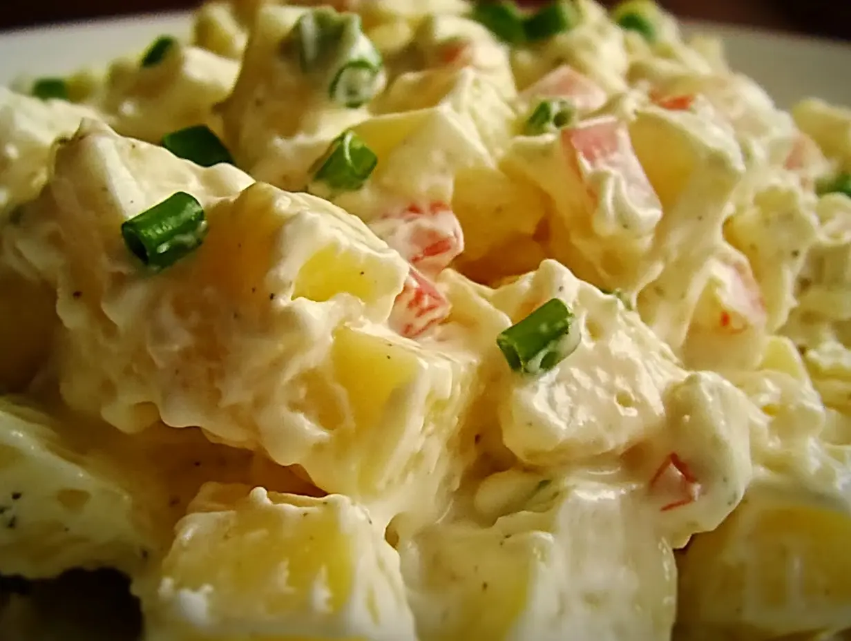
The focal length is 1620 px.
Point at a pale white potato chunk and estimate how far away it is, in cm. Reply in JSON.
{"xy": [584, 379], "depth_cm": 17.2}
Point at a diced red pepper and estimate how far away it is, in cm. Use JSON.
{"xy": [611, 155], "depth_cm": 18.7}
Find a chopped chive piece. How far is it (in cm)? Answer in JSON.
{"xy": [337, 55], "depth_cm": 19.6}
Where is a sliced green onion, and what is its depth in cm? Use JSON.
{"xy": [166, 231], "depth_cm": 16.4}
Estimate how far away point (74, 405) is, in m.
0.17
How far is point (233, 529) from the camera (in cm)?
15.9
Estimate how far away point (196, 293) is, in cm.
16.4
